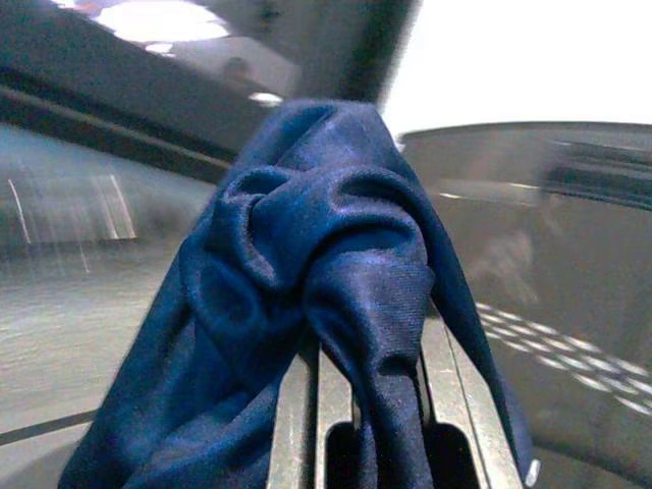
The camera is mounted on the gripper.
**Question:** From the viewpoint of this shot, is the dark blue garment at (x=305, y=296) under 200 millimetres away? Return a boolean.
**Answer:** true

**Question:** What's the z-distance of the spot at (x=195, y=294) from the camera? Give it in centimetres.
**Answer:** Depth: 9.9 centimetres.

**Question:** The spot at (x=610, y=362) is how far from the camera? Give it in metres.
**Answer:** The spot at (x=610, y=362) sits about 0.271 metres away.

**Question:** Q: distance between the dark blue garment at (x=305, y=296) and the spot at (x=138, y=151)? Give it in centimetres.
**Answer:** It comes to 37.8 centimetres.

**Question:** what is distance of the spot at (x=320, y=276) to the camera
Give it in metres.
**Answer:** It's 0.079 metres away.

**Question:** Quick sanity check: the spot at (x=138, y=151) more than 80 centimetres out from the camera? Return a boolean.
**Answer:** false

